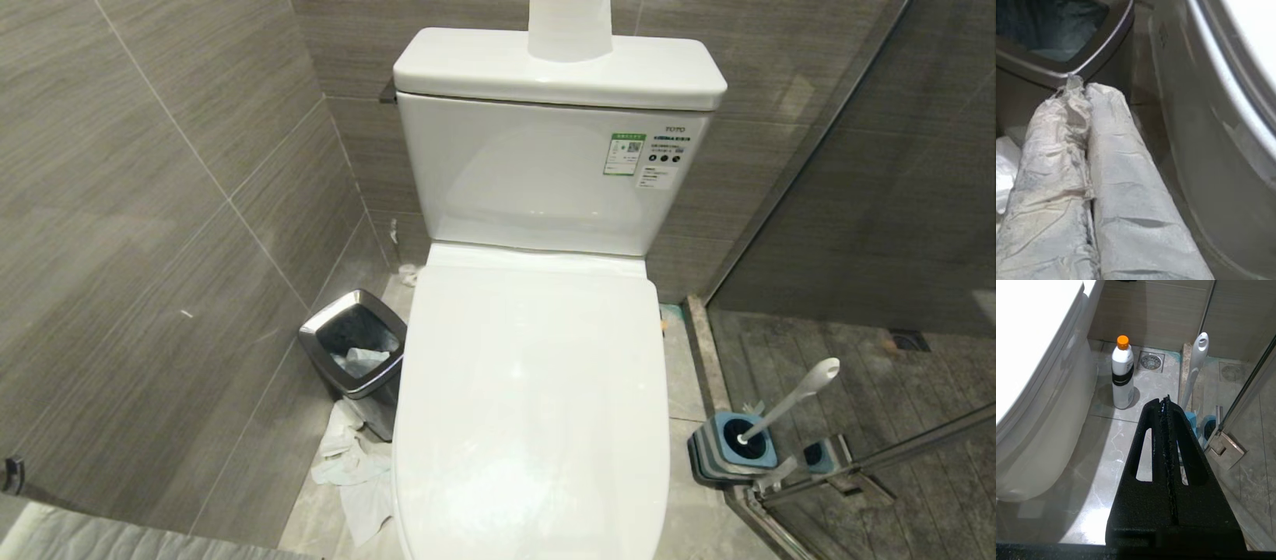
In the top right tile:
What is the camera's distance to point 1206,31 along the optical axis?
19.96 inches

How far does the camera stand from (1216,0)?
488 millimetres

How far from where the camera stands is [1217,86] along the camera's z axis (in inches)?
19.56

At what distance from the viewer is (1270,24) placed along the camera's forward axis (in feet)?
1.51

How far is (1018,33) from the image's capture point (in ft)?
2.59

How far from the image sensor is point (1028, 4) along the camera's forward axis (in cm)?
76.1

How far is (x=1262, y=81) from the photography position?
0.44 meters

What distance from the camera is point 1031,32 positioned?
794mm

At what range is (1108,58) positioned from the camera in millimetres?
656
